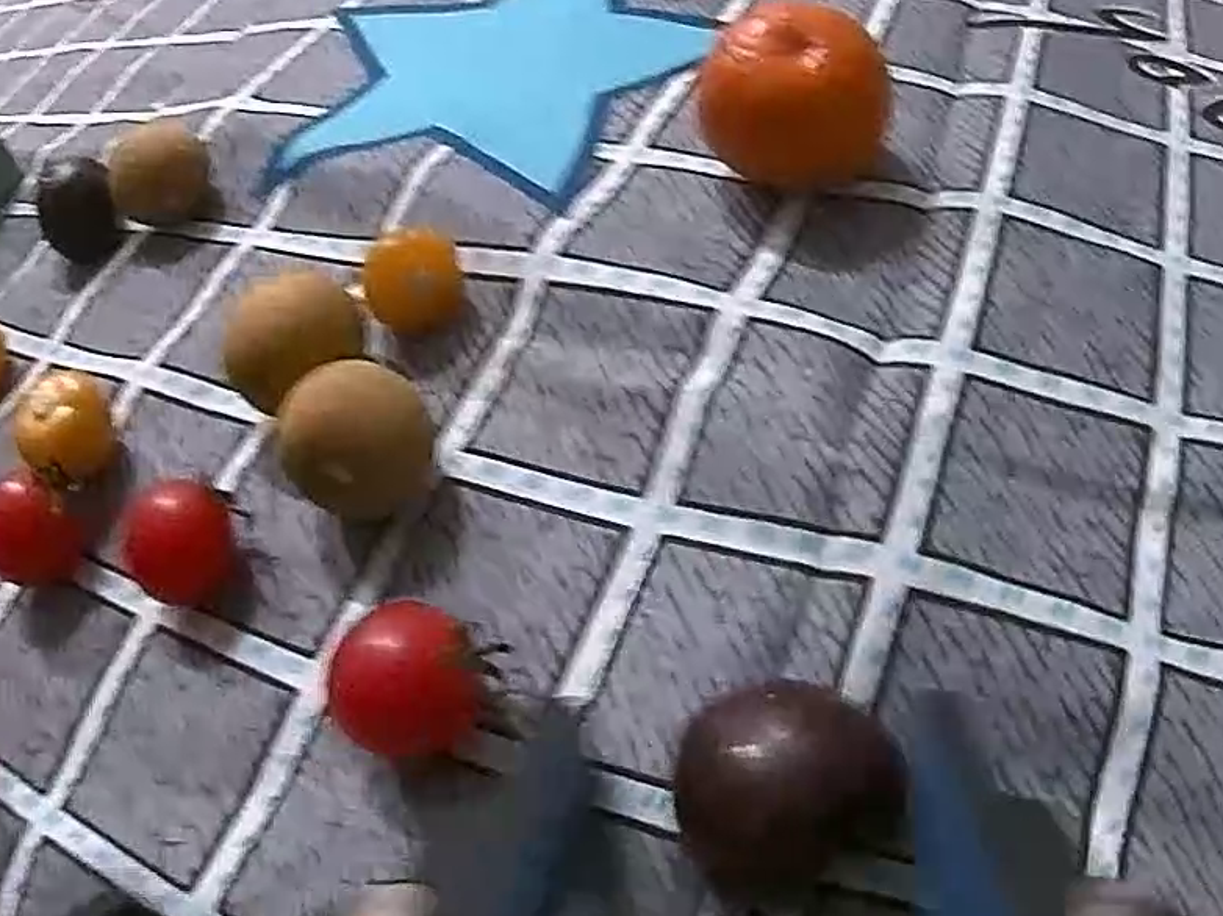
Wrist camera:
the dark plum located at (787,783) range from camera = 10.7 centimeters
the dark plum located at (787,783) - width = 2.8 centimeters
